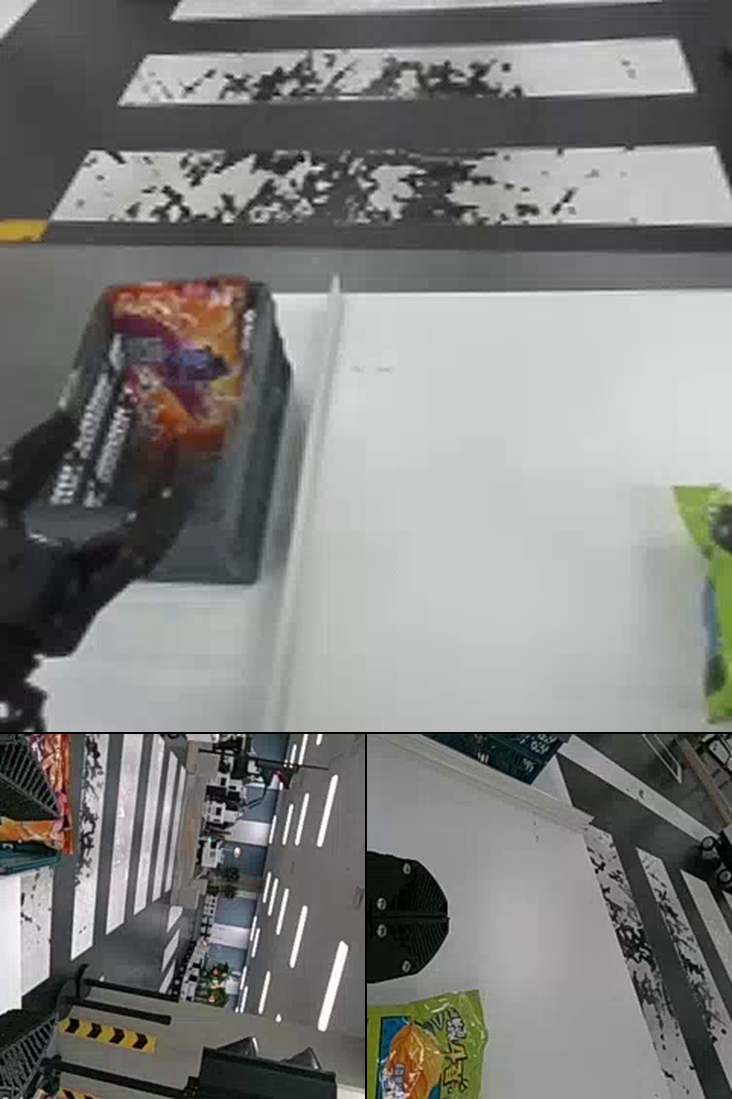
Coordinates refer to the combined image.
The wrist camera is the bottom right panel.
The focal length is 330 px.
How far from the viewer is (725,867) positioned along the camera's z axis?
4.413 m

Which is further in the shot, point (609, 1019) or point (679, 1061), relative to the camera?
point (679, 1061)

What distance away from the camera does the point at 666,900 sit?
2.736 meters

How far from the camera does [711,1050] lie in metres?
2.050

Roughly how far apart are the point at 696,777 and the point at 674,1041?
254.70 inches

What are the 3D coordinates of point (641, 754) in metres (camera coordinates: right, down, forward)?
(1.339, -2.362, 4.774)

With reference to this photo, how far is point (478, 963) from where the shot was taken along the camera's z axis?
398 millimetres

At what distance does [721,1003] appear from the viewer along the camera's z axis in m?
2.455

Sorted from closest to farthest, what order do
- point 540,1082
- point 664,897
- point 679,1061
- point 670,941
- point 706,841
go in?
1. point 540,1082
2. point 679,1061
3. point 670,941
4. point 664,897
5. point 706,841

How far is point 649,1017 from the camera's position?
5.964 feet

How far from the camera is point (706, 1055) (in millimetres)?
1993

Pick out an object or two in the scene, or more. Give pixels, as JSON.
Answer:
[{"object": "green bag", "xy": [411, 1054]}]

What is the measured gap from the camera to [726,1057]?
212.2 centimetres

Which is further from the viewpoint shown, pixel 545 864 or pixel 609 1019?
pixel 545 864

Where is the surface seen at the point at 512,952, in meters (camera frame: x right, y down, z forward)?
(-0.049, 0.047, 0.438)

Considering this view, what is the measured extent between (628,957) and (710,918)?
1.622 metres

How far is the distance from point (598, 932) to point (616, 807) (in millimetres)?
2774

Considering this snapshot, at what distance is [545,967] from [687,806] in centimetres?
523.6
